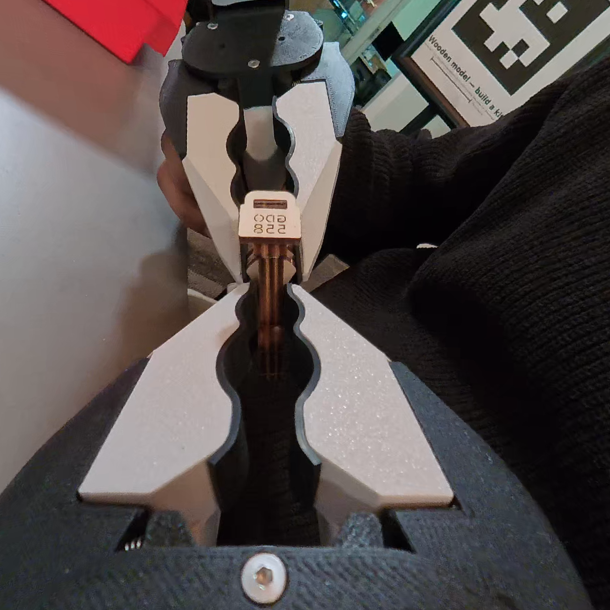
Tell me how far into the scene the spot at (536, 486) sits, measured from the camera. Roughly is fine.
19 cm
Which has more distance from the camera: the spot at (290, 471) or the spot at (33, 340)?
The spot at (290, 471)
Depth to the spot at (410, 406), please. Roughly is fine.
8 cm
distance camera the spot at (599, 490)
Roughly is fine.
17 cm
From this vantage point, how far off is the spot at (312, 528)? Roughly is fine.
19 cm
